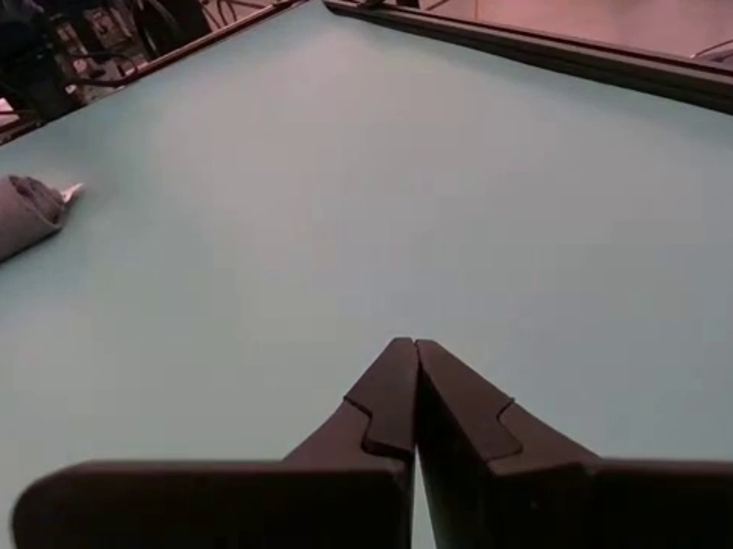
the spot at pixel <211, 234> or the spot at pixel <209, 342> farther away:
spot at pixel <211, 234>
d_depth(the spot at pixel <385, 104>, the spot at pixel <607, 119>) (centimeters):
11.7
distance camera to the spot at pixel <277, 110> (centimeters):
50.1
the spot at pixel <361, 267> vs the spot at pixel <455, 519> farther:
spot at pixel <361, 267>
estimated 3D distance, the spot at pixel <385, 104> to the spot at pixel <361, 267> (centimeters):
21.5
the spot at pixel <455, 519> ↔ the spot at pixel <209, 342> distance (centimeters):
22.7
